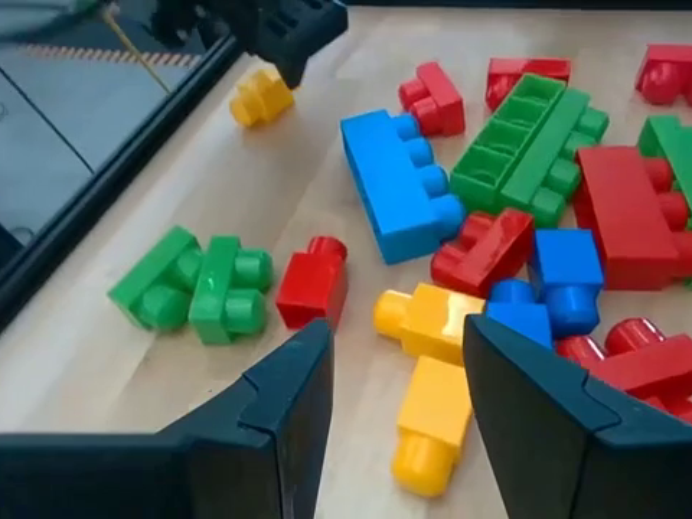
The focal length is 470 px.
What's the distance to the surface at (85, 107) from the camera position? 229.6 centimeters.
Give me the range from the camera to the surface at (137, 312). 29.2 centimeters.
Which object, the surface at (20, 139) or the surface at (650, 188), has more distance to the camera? The surface at (20, 139).
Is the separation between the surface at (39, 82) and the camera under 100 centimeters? No.
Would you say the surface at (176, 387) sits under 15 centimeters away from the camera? No.
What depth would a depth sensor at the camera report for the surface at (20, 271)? 33.8 centimeters.
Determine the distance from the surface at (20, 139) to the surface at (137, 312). 243.9 centimeters.
